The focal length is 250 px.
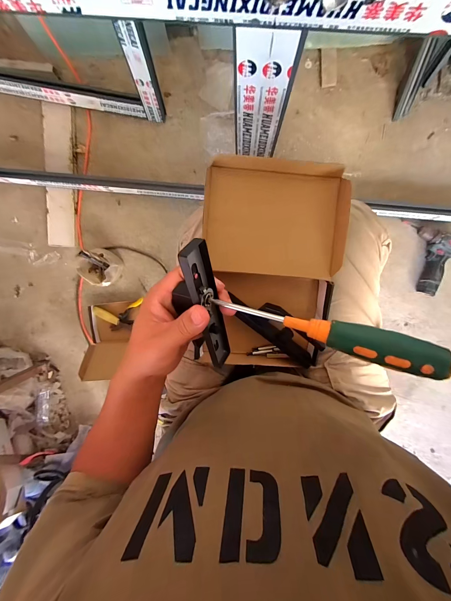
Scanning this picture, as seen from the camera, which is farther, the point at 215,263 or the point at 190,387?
the point at 190,387

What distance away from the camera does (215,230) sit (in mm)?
363

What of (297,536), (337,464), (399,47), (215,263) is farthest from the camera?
(399,47)

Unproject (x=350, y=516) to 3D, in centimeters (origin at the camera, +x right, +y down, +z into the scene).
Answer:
(11.2, 19.2, 22.6)

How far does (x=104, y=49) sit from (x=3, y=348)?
1114 millimetres

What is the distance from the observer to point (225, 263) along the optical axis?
1.227ft

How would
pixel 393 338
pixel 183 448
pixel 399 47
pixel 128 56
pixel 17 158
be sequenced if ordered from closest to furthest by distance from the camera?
pixel 393 338 → pixel 183 448 → pixel 128 56 → pixel 399 47 → pixel 17 158

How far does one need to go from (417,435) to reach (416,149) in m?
1.02

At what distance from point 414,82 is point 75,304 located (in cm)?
132.5

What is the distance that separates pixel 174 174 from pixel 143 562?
0.95 metres

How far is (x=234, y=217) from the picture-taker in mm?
366

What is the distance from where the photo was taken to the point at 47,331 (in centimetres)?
98.1

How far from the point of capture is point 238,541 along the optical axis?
211 mm

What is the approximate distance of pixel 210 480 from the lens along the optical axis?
262mm

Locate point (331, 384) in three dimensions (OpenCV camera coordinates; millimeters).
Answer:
(172, 137, 411)

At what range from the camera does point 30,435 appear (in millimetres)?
980

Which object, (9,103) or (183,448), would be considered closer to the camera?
(183,448)

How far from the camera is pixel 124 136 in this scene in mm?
878

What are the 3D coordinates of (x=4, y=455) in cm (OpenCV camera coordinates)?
(-75.7, 53.3, 86.9)

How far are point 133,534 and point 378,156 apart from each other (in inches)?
43.20

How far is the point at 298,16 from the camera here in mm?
237

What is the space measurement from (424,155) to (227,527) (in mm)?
1130

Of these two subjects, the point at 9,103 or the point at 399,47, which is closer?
the point at 399,47
